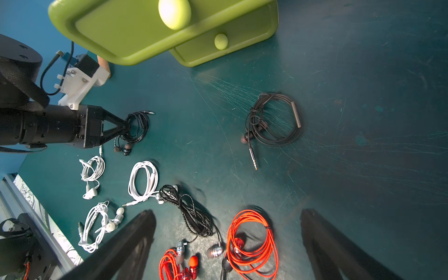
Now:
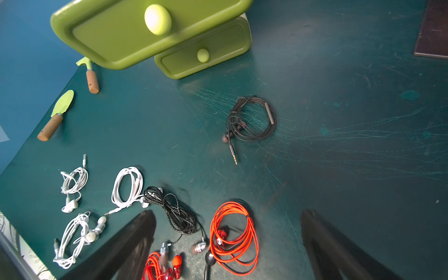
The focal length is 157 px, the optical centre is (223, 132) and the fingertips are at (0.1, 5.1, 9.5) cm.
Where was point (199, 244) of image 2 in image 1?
[216, 249]
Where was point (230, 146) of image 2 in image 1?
[249, 149]
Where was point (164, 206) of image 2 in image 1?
[180, 206]
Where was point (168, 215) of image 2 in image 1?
[184, 216]
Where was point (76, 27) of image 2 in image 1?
[79, 20]
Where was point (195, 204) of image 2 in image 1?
[211, 206]
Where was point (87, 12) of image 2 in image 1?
[90, 2]
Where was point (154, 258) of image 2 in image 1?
[170, 255]
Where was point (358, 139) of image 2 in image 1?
[403, 154]
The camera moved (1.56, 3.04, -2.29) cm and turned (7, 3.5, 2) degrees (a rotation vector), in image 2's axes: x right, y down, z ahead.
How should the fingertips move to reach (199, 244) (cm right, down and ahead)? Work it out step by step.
Match in image 1: (216, 249)
Lens distortion: small
With the camera's turn undone = (216, 249) rotated by (-7, -3.5, -2) degrees = (210, 283)
Shift in y = 283 - 244 = 39 px
Pixels from centre = 283 - 132 = 151 px
Depth = (focal length × move down - pixels from centre × move ahead) / shift = (157 × 3.04 - 151 × (-2.29)) / 39 = (477.28 - (-345.79)) / 39 = 823.07 / 39 = 21.1 cm
Right of the camera ≈ -3.2 cm
Down from the camera ≈ 14.0 cm
Offset = (right, down, depth) - fingertips = (-3.2, 14.0, 21.1) - (0.1, 5.1, 9.5) = (-3.3, 8.9, 11.6) cm
Between the fingers? no
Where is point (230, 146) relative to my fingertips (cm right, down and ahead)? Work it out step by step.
Match in image 1: (249, 149)
Lens distortion: small
With the camera's turn undone = (249, 149) rotated by (-7, -3.5, -2) degrees = (241, 168)
Shift in y = 168 - 146 = 22 px
Pixels from centre = 168 - 132 = 36 px
Depth = (focal length × move down - pixels from centre × move ahead) / shift = (157 × 3.04 - 36 × (-2.29)) / 22 = (477.28 - (-82.44)) / 22 = 559.72 / 22 = 25.4 cm
Right of the camera ≈ 1.1 cm
Down from the camera ≈ 2.1 cm
Offset = (right, down, depth) - fingertips = (1.1, 2.1, 25.4) - (0.1, 5.1, 9.5) = (1.0, -3.0, 15.9) cm
Between the fingers? no
